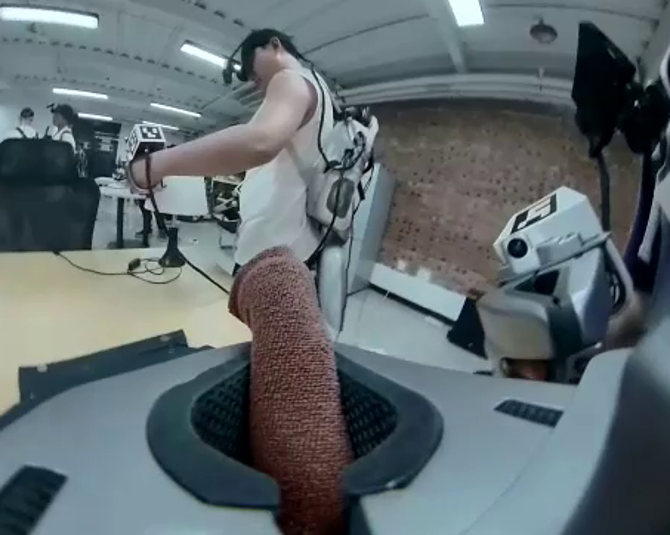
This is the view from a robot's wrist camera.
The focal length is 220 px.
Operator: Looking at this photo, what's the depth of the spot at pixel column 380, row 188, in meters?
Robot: 2.378 m
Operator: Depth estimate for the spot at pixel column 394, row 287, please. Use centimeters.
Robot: 288.1 cm
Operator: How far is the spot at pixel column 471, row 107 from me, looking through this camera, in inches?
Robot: 79.1 in
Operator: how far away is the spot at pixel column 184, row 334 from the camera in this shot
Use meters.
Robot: 0.369 m
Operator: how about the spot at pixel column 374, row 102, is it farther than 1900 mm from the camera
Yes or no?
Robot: yes
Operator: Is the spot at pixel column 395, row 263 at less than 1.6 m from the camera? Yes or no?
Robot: no
